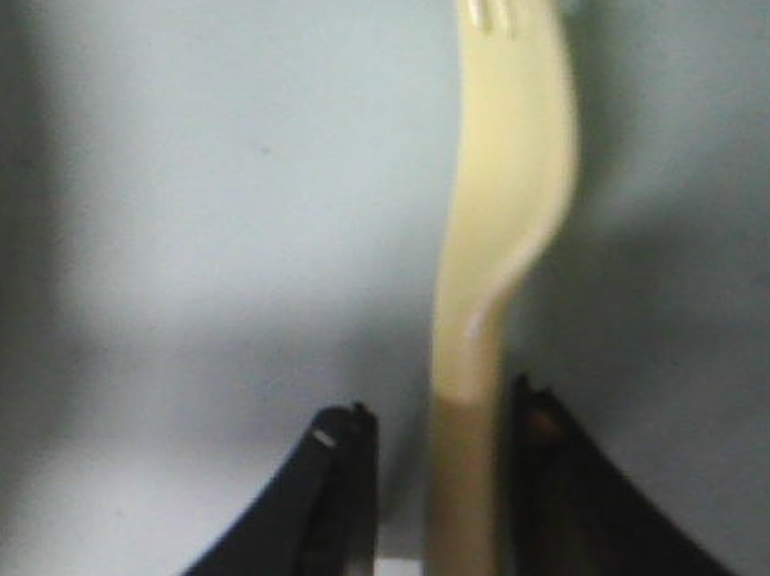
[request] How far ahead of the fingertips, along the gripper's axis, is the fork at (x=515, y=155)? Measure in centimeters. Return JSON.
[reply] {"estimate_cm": 1.4}
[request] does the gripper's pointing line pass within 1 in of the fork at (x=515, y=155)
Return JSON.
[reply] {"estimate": false}
